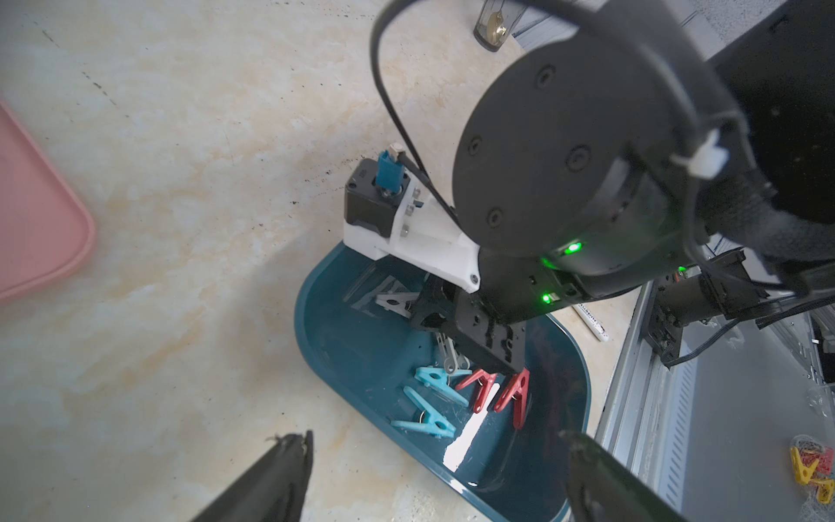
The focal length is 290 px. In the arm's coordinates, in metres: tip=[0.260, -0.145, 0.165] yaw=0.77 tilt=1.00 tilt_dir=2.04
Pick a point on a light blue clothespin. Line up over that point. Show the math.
Light blue clothespin: at (433, 425)
Where the gripper would land: (341, 435)
Error right in the picture ≈ 0.071 m
Error up in the picture ≈ 0.007 m
Picture right, in the arm's axes = (cos(yaw), sin(yaw)) = (cos(0.77), sin(0.77)) = (0.718, 0.696)
Picture up, in the arm's axes = (-sin(yaw), cos(yaw)) = (-0.696, 0.718)
Move = error right × picture right + error up × picture up = 0.071 × (0.718, 0.696) + 0.007 × (-0.696, 0.718) = (0.046, 0.054) m
Goal = tip + move = (0.260, -0.145) + (0.046, 0.054) = (0.306, -0.091) m
Length of the move = √(0.046² + 0.054²) = 0.071 m
Lined up to begin with (within 0.02 m)? 0.071 ≥ 0.02, so no
